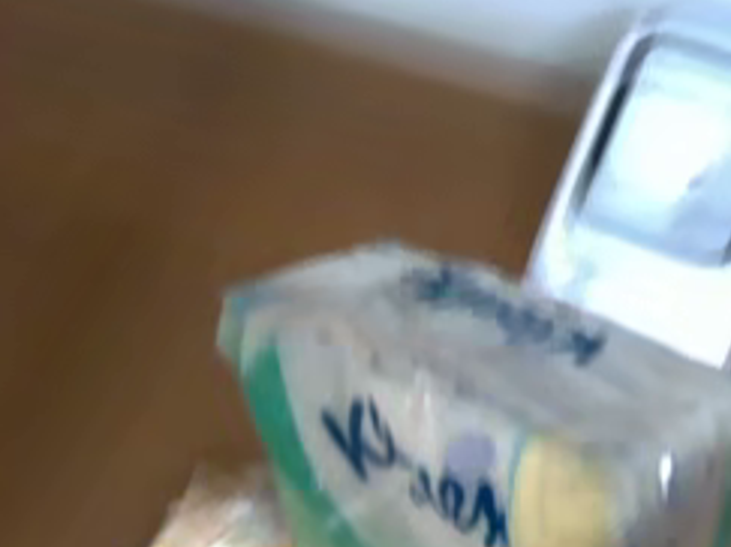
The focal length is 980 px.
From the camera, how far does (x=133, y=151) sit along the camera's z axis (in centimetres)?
55.6

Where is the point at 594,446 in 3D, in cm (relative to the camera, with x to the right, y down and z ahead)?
(1.8, 1.3, 7.4)

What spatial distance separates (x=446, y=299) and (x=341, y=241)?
15.54 inches

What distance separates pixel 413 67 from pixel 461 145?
0.196 feet

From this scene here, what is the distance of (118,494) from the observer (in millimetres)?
459

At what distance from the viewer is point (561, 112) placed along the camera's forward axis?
0.501 meters

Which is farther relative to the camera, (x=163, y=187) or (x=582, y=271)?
(x=163, y=187)

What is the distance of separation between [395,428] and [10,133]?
0.538m

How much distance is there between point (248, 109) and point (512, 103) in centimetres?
14.2

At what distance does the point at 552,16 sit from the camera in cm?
48.5

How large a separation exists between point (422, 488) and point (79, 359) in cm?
43.7

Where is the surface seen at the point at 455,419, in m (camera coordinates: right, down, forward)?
(0.008, 0.012, 0.081)

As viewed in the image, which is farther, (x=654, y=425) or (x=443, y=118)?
(x=443, y=118)

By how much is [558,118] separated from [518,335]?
0.422 meters

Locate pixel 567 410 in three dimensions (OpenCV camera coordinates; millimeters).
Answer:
(17, 11, 79)

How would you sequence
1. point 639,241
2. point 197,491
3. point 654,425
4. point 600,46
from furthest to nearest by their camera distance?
point 600,46 > point 197,491 > point 639,241 > point 654,425

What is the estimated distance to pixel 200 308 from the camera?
0.497 meters

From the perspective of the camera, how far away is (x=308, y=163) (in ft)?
1.719

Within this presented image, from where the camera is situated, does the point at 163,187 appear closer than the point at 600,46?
No

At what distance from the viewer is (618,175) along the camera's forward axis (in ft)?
1.280

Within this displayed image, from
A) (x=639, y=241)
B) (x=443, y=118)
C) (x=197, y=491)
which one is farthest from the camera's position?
(x=443, y=118)

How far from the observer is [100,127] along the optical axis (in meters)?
0.570

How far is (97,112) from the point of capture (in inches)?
22.67
